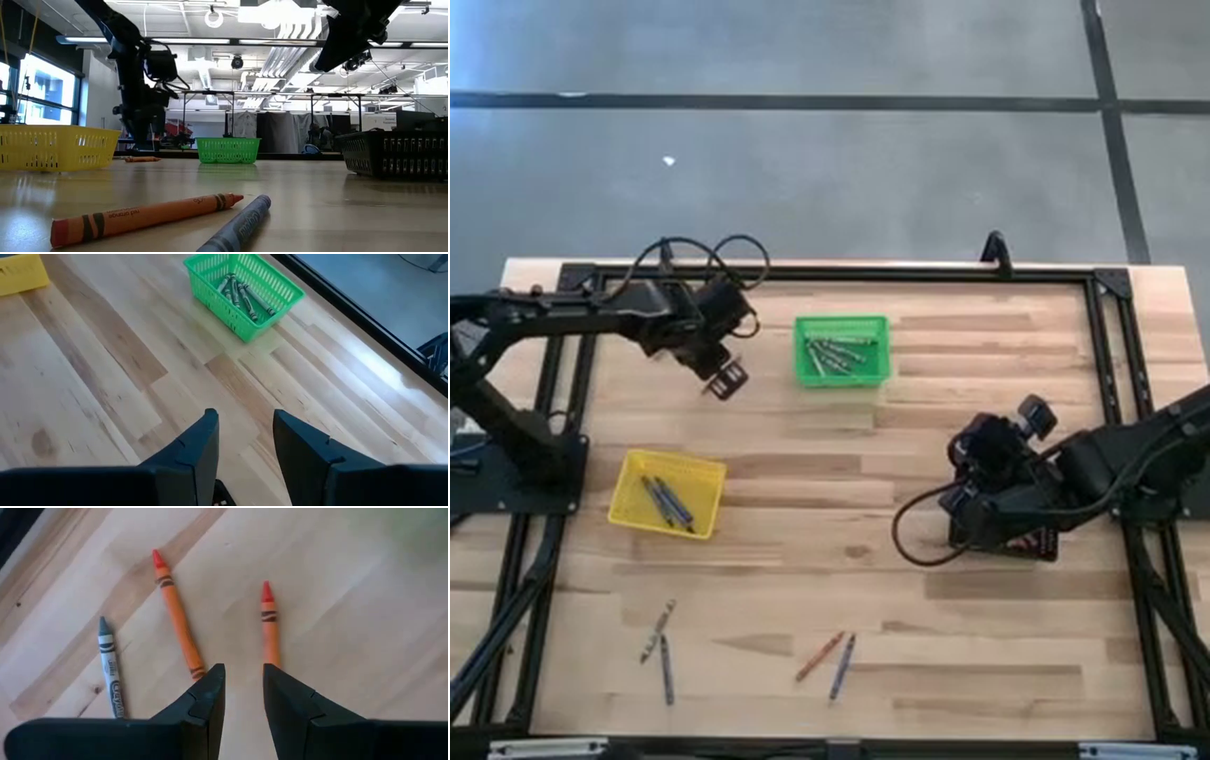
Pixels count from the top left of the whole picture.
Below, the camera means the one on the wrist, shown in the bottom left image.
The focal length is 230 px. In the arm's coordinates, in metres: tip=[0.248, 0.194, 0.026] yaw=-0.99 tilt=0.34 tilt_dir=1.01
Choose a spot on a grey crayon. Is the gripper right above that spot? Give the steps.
Grey crayon: pixel (110, 665)
Where the gripper would land: (249, 664)
Error right in the image ≈ -0.092 m
Error up in the image ≈ -0.002 m
Image right, in the arm's axes = (cos(yaw), sin(yaw)) = (cos(-0.99), sin(-0.99)) = (0.549, -0.836)
Image up, in the arm's axes = (-sin(yaw), cos(yaw)) = (0.836, 0.549)
Move = error right · image right + error up · image up = -0.092 · (0.549, -0.836) + (-0.002) · (0.836, 0.549) = (-0.052, 0.076) m
Target = tip + move = (0.248, 0.194) + (-0.052, 0.076) = (0.196, 0.270) m
Length of the move = √((-0.052)² + 0.076²) = 0.092 m
Lined up (within 0.02 m)? 0.092 ≥ 0.02, so no
